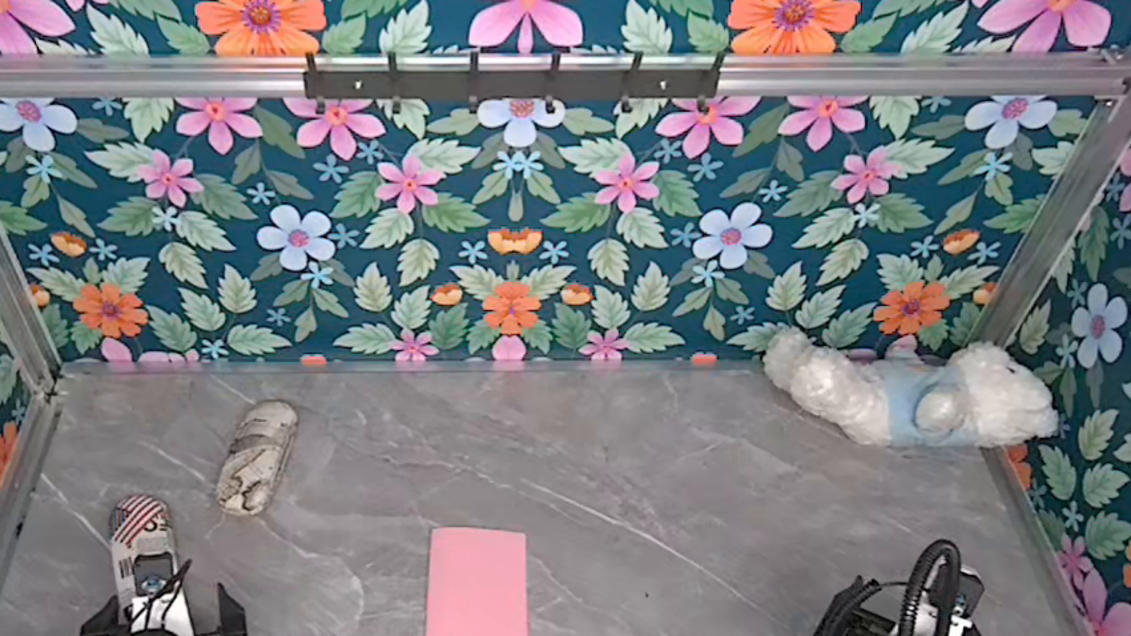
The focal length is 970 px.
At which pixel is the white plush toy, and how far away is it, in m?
(973, 394), 1.073 m
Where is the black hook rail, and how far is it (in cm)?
(475, 84), 94.8 cm
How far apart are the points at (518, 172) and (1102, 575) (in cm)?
76.2
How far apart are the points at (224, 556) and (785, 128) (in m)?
0.75
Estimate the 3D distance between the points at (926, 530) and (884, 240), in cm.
33.5
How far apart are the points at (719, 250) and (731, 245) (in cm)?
1.5
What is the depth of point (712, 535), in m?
1.08
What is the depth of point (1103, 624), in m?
1.03
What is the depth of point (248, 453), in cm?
109.3
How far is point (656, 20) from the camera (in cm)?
92.4
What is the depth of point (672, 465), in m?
1.13
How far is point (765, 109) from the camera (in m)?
1.00
